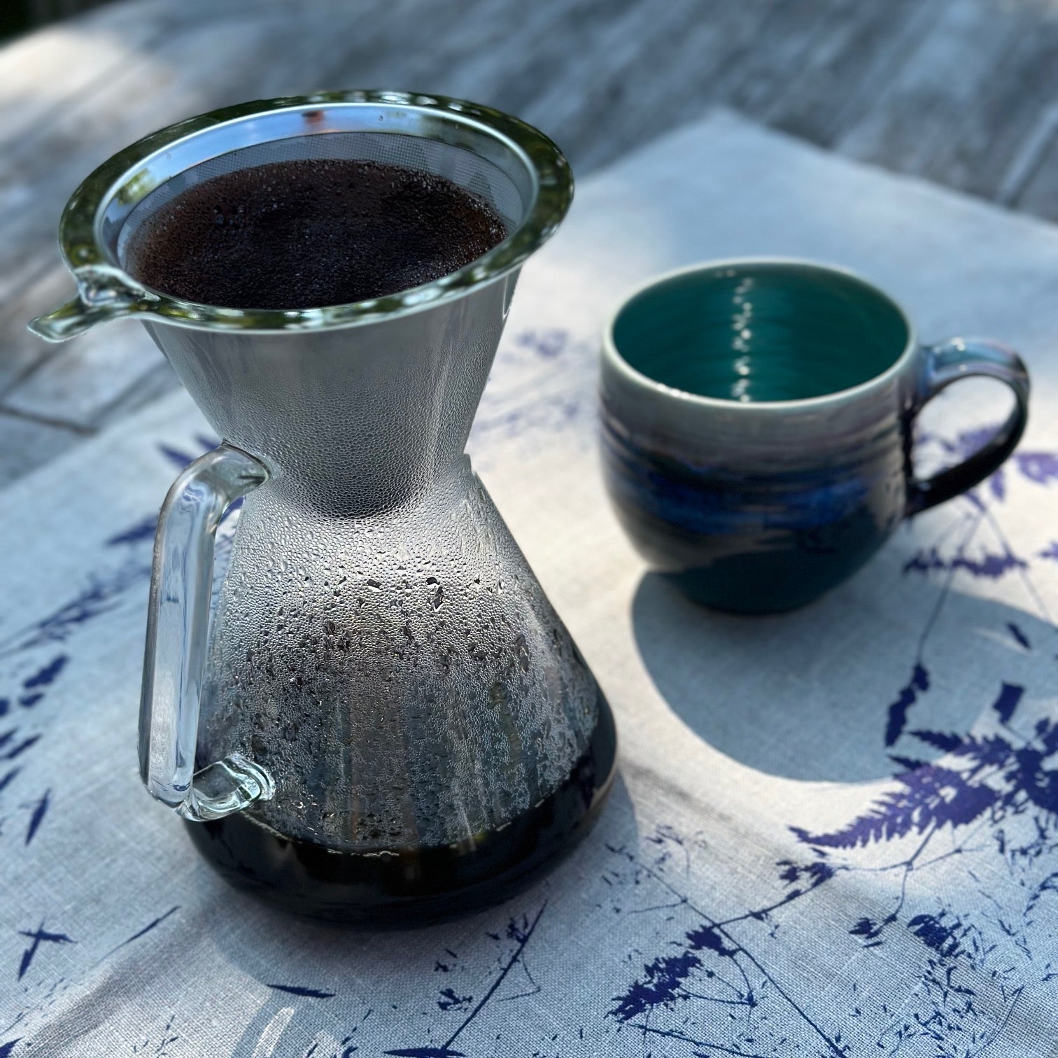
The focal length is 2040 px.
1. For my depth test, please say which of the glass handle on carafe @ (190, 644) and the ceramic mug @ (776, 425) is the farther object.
The ceramic mug.
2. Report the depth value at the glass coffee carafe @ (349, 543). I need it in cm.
50.4 centimeters.
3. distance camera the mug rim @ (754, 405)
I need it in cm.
57.7 centimeters.
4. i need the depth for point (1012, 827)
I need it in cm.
56.5 centimeters.
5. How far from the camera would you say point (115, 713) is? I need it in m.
0.623 meters.
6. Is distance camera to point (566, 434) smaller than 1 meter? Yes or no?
Yes.
